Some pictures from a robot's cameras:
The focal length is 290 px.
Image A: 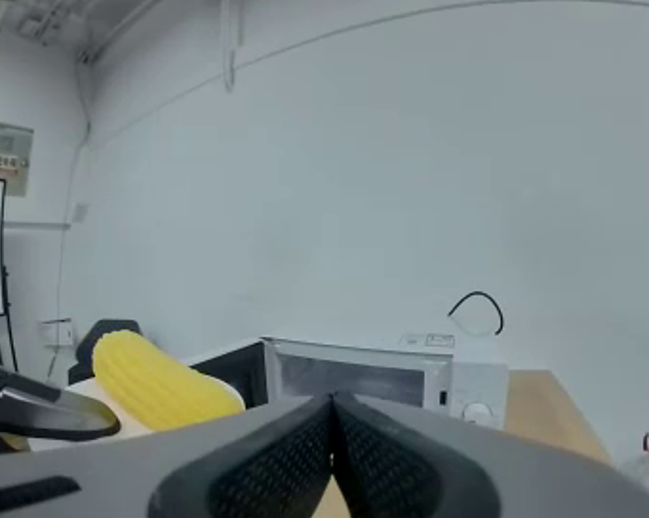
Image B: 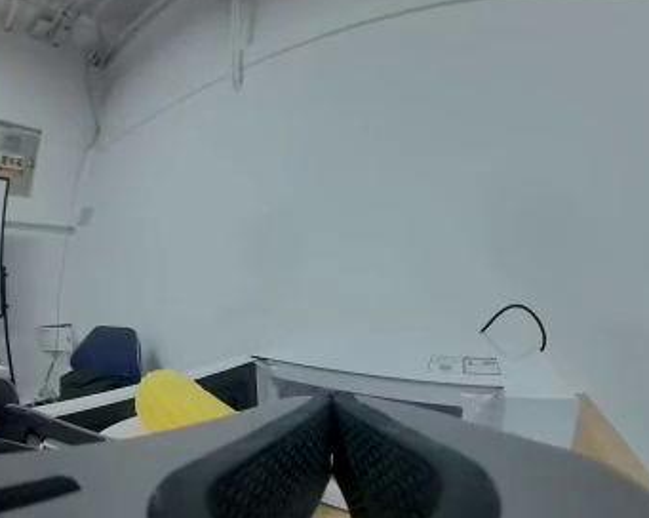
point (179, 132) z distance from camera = 54.1 inches
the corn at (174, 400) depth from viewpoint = 7.1 inches
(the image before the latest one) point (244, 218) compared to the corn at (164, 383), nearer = the corn at (164, 383)
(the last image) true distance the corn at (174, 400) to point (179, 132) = 62.0 inches
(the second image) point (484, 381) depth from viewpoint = 10.9 inches
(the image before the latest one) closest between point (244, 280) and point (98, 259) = point (244, 280)
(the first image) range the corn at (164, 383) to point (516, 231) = 37.3 inches
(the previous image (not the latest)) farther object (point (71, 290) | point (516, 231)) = point (71, 290)
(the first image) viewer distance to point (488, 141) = 31.9 inches
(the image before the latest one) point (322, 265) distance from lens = 41.7 inches
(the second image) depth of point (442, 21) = 31.4 inches
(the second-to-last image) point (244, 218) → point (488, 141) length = 38.7 inches
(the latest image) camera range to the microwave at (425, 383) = 11.9 inches
